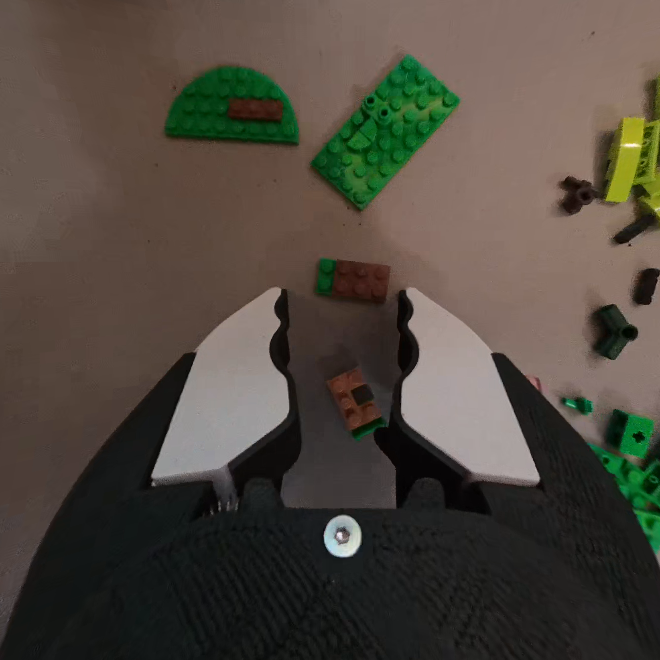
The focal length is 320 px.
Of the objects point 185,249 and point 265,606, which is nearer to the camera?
point 265,606

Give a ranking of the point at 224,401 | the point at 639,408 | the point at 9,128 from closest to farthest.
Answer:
the point at 224,401 < the point at 639,408 < the point at 9,128

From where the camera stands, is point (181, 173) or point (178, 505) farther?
point (181, 173)

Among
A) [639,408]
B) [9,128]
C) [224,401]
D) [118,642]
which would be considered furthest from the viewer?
[9,128]

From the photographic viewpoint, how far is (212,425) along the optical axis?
7.5cm

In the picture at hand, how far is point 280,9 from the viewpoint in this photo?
0.469ft

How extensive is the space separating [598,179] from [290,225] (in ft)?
0.452

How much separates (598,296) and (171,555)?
0.170 m

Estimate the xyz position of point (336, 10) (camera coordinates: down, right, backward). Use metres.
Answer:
(-0.147, 0.003, -0.140)

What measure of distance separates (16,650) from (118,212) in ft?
0.535

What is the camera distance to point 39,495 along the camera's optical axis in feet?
0.574

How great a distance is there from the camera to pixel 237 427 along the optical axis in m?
0.074

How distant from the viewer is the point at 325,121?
0.473 feet

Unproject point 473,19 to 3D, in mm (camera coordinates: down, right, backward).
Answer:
(-138, 64, -132)

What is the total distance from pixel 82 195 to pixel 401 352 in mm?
172

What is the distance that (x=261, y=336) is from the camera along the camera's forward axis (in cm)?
9.9

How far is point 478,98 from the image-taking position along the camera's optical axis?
0.442ft

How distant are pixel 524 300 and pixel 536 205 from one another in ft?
0.138

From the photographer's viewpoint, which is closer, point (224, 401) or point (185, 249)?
point (224, 401)

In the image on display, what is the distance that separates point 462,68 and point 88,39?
17.9cm

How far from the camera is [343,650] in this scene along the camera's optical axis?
0.137ft

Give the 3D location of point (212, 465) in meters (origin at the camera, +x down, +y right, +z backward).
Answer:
(0.026, -0.023, -0.067)

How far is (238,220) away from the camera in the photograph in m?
0.153
